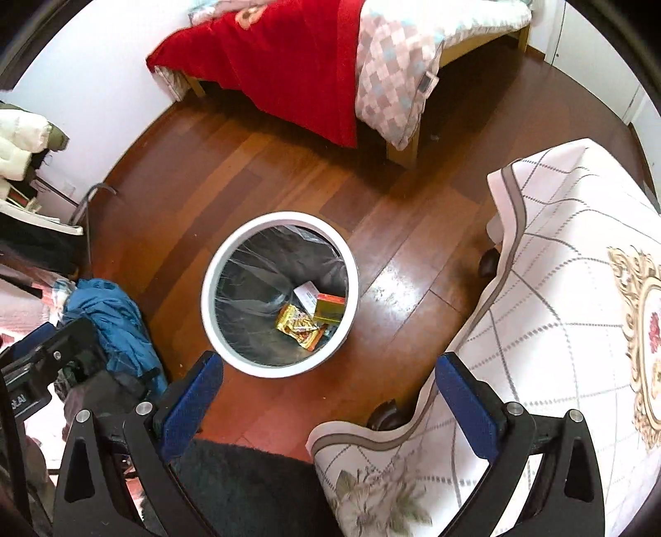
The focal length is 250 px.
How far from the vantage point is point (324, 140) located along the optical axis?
0.775m

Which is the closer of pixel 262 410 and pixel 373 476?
pixel 373 476

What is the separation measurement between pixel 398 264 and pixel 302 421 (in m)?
0.445

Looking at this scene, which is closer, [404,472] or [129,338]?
[404,472]

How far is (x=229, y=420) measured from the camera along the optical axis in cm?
56.8

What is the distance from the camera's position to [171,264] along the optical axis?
0.746 metres

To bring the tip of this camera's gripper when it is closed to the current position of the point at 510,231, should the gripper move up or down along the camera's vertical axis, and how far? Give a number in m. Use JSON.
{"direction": "up", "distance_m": 0.113}

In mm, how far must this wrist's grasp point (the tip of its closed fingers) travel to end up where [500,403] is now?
86

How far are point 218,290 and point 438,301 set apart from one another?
1.557 ft

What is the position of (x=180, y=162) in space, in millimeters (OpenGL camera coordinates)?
(-665, 532, -916)

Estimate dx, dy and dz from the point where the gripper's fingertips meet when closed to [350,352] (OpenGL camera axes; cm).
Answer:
(5.0, -13.0, -44.1)

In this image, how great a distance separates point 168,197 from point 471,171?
1.113 metres

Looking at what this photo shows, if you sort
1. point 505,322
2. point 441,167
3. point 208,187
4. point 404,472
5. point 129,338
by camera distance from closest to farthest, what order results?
point 404,472 < point 505,322 < point 129,338 < point 441,167 < point 208,187

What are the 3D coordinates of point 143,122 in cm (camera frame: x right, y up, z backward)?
(-113.3, 96.7, -102.6)

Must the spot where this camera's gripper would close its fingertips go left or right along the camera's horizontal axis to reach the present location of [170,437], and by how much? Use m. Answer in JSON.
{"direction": "left", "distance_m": 0.051}

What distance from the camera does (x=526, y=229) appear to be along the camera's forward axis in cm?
27.9

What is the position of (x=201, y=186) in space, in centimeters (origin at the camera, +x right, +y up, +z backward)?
(-47.6, 35.1, -82.7)

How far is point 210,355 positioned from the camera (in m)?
0.097

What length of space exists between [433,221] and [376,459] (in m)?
0.574

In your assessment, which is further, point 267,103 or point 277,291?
point 267,103

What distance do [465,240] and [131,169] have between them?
1.635m

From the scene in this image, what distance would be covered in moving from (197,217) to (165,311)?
334 mm

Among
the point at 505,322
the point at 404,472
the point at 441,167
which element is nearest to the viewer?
the point at 404,472

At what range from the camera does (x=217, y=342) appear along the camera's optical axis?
347 mm

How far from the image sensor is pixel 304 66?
46.6 centimetres

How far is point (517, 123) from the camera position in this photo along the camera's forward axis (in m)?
0.678

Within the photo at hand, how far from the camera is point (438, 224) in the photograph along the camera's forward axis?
0.619 metres
